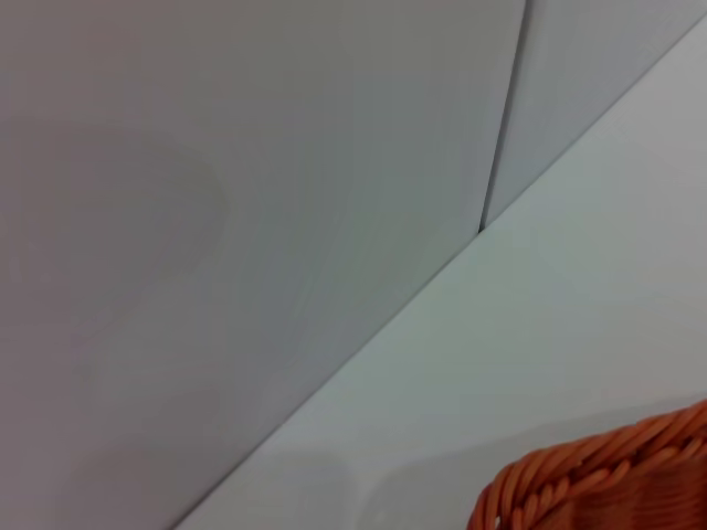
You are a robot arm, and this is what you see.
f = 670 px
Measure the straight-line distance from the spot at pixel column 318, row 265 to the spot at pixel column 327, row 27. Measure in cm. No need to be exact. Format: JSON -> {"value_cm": 9}
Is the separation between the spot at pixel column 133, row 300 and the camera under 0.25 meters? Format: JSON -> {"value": true}
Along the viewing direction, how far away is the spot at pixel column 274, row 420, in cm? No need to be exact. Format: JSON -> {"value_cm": 28}
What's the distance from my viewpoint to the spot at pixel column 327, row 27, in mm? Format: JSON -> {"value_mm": 167}
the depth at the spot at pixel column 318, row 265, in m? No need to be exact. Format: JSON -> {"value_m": 0.23}
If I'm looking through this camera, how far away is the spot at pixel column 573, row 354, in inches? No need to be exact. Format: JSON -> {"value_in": 12}
